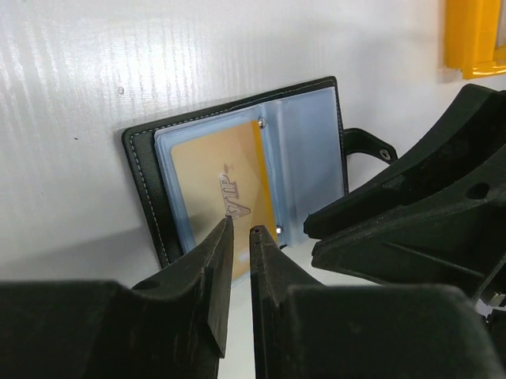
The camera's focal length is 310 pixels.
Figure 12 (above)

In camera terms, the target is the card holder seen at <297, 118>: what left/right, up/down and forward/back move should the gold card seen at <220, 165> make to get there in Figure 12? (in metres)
right: 0.044, up: 0.033, forward: 0.037
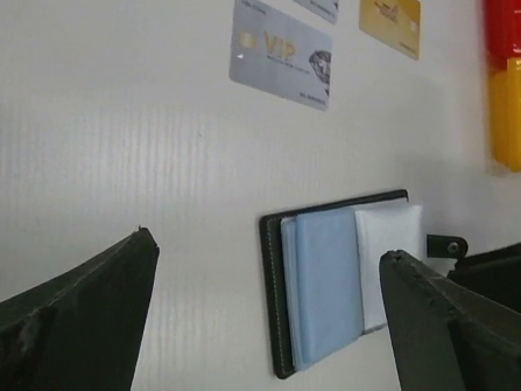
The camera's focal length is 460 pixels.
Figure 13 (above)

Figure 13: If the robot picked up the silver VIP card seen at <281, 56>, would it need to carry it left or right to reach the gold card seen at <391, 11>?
right
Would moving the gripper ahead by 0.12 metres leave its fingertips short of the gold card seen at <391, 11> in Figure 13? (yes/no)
Yes.
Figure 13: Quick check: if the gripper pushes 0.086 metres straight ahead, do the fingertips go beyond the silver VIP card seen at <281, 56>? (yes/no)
No.
